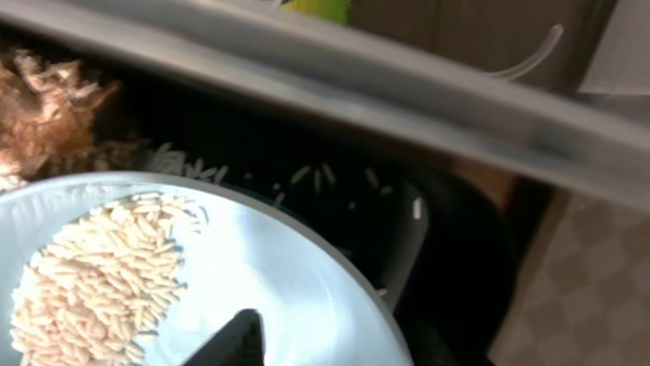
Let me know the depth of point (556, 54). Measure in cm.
12.0
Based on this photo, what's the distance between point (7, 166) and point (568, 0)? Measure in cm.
16.1
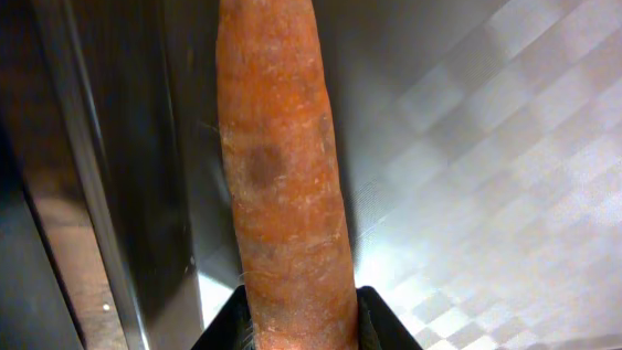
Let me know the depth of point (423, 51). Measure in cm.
7.5
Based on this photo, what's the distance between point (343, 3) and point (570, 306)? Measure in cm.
13.7
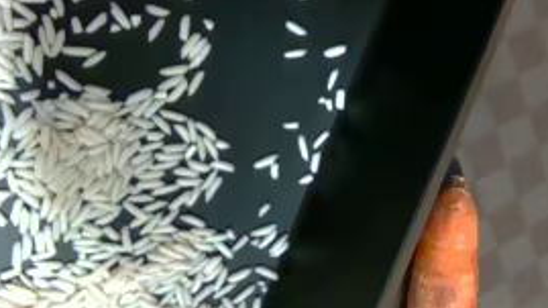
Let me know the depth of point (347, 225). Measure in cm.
17.1
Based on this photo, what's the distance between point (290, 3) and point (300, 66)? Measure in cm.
1.7
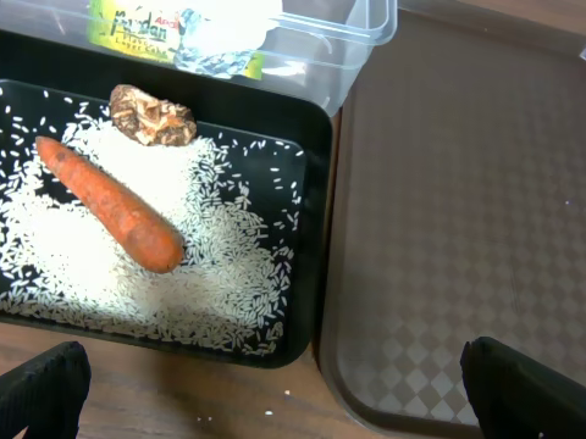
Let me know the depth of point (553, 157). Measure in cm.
36.3
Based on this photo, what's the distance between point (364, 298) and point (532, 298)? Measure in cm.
13.2
